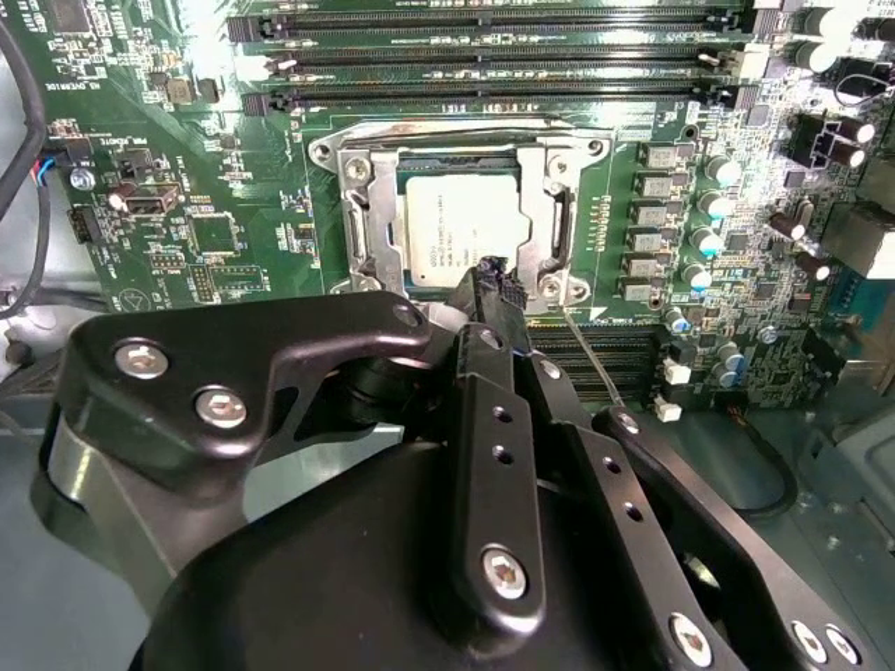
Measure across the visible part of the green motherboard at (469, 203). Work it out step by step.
Real size ~ 28.0 cm
Edge pixels: (72, 203), (835, 203)
Size in pixels = 835 - 72 = 763 px
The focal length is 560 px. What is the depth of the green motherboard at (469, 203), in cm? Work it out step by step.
Depth = focal length * real size / size in pixels = 560 * 28.0 / 763 = 20.6 cm
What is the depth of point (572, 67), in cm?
17.6
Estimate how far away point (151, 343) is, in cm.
7.4
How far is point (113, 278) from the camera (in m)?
0.218
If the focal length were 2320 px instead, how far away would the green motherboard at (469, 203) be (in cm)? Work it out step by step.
Depth = focal length * real size / size in pixels = 2320 * 28.0 / 763 = 85.1 cm
